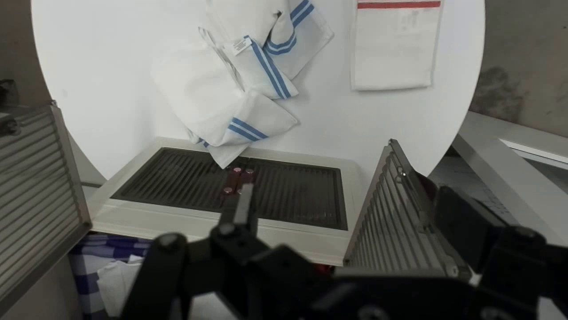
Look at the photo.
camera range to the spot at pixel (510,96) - 51.7 inches.
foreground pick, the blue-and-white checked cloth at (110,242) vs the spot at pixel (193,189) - The blue-and-white checked cloth at (110,242).
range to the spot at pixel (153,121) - 29.7 inches.
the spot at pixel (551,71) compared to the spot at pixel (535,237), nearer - The spot at pixel (535,237).
